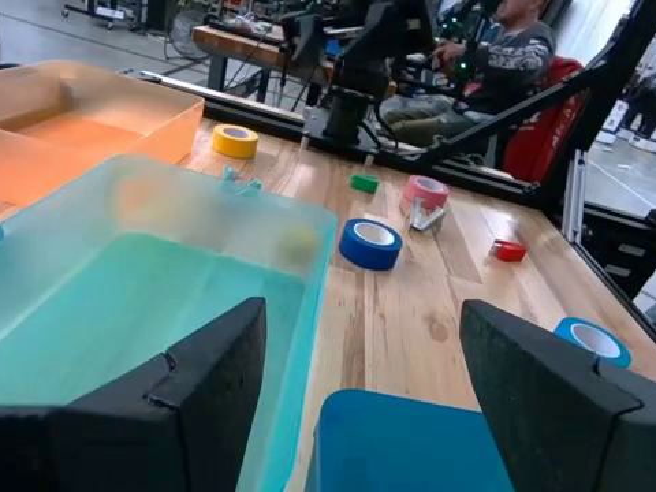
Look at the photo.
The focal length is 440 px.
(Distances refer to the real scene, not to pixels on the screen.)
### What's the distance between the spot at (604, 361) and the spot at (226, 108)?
72.3 cm

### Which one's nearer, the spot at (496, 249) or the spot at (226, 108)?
the spot at (496, 249)

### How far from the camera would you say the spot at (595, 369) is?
7.0 cm

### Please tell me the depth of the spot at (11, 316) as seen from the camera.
26.1 cm

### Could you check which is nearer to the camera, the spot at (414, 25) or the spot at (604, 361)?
the spot at (604, 361)

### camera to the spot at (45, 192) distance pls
37.8 cm

